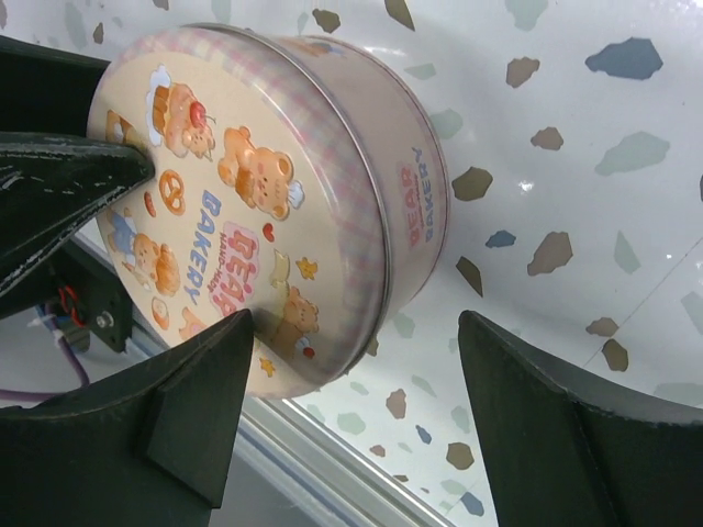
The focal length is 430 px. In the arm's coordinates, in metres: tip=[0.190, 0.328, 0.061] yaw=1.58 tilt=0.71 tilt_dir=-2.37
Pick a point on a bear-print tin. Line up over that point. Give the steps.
Bear-print tin: pixel (293, 203)
Spot straight below the gripper: (356, 322)
Gap right in the image ≈ -0.009 m
Gap up in the image ≈ 0.045 m
Image right, in the arm's axes = (cos(yaw), sin(yaw)) = (cos(1.58), sin(1.58)) = (-0.009, 1.000)
Image up, in the arm's axes = (-sin(yaw), cos(yaw)) = (-1.000, -0.009)
Move = gap right × image right + gap up × image up = -0.009 × (-0.009, 1.000) + 0.045 × (-1.000, -0.009) = (-0.045, -0.009) m
Target = tip + move = (0.190, 0.328) + (-0.045, -0.009) = (0.145, 0.319) m
Length of the move = √((-0.045)² + (-0.009)²) = 0.046 m
Lined up before the move (within 0.02 m)? 0.046 ≥ 0.02, so no
